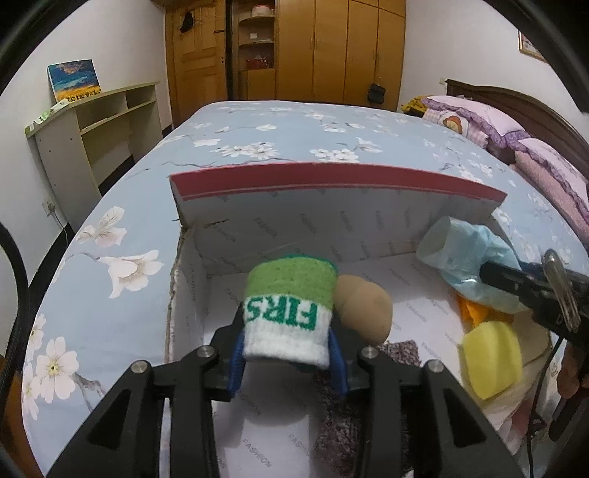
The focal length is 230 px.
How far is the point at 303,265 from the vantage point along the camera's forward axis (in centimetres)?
10.1

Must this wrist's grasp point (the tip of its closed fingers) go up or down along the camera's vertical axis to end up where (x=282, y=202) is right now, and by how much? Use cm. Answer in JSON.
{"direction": "up", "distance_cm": 6.2}

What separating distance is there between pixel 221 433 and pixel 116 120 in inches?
81.78

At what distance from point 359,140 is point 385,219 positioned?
16.08 inches

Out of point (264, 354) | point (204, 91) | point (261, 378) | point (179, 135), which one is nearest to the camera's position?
point (264, 354)

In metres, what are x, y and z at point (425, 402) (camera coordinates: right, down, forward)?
(0.047, 0.050, 0.051)

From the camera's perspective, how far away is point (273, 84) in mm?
2142

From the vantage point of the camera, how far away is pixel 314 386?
117mm

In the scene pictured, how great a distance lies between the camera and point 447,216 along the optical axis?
0.505 feet

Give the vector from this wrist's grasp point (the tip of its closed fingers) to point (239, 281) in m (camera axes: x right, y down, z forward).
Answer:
(-0.034, -0.012, 0.035)

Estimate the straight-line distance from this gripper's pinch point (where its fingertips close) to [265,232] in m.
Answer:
0.05

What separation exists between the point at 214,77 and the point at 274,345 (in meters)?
3.20

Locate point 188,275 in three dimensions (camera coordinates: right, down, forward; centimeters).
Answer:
(-5.5, 1.4, 12.0)

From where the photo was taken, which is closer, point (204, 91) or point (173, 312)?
point (173, 312)

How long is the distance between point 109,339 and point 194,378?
11.8 centimetres

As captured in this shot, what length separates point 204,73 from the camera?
2108 millimetres

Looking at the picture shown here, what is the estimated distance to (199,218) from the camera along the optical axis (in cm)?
12.0

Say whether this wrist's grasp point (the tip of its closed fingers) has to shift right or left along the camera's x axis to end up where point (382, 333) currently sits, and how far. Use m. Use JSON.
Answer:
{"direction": "right", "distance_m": 0.052}

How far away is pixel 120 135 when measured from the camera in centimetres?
132.4

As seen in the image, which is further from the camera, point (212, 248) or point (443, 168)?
point (443, 168)

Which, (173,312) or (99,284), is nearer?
(173,312)

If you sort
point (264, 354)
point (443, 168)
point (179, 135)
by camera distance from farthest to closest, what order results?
point (179, 135) → point (443, 168) → point (264, 354)

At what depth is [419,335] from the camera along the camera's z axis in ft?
0.46

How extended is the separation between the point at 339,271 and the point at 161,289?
14.3 centimetres

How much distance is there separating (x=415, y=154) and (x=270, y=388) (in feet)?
1.93

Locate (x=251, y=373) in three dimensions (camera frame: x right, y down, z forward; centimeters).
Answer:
(-2.1, 7.4, 12.2)

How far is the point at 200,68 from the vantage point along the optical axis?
2.05 m
